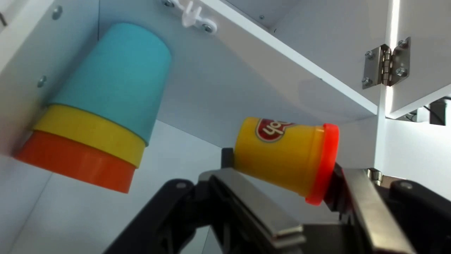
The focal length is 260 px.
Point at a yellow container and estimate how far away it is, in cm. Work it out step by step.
Pixel: (275, 155)
Endpoints: (236, 141), (333, 167)
Size in pixels = sqrt((333 - 236)^2 + (167 - 141)^2) = 100 px
Actual size: about 5.6 cm
Depth = focal length * actual size / size in pixels = 260 * 5.6 / 100 = 14.6 cm
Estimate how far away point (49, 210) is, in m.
0.323
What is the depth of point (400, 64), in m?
0.233
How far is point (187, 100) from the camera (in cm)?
30.7
